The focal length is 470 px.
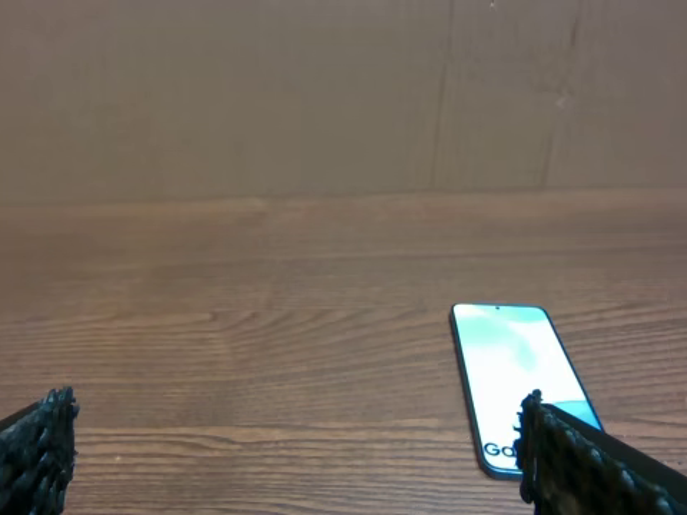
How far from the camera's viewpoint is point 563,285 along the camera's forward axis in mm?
443

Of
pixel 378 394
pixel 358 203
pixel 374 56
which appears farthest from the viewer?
pixel 358 203

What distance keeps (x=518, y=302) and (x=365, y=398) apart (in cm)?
17.8

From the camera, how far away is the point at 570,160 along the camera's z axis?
0.628 meters

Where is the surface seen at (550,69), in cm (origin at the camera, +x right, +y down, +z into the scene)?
(24.5, -22.4, 57.4)

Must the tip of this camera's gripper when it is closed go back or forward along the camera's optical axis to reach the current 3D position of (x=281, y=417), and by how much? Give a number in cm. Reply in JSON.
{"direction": "forward", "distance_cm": 21.1}

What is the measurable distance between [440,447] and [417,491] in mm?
34

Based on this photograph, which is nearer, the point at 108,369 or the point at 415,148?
the point at 108,369

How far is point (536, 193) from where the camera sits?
0.628 meters

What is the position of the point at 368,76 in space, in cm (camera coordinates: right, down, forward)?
(2.9, -21.7, 56.3)

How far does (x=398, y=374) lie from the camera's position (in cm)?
34.3

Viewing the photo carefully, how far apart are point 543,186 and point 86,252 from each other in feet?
1.890

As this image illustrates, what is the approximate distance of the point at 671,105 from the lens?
60.3 centimetres

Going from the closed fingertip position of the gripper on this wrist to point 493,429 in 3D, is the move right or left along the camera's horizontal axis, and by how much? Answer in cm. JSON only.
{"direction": "right", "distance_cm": 10.0}

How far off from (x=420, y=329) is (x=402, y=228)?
0.182 metres

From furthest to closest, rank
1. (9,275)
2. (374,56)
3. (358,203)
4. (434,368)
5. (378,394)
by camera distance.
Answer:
(358,203) → (374,56) → (9,275) → (434,368) → (378,394)

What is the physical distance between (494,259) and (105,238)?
1.418 ft

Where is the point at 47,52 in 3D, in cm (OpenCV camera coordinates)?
(-35.3, -24.6, 52.2)

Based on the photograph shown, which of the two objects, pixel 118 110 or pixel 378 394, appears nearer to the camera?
pixel 378 394

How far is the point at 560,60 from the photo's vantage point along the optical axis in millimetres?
570

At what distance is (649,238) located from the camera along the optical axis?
523mm

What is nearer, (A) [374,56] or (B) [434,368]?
(B) [434,368]

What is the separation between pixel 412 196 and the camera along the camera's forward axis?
2.038 feet

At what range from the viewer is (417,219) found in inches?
22.11

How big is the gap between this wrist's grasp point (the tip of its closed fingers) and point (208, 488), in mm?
205

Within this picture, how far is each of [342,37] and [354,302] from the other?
0.320m

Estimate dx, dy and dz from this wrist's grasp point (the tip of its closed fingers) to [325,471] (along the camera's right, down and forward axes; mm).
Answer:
(-1, 92, 178)
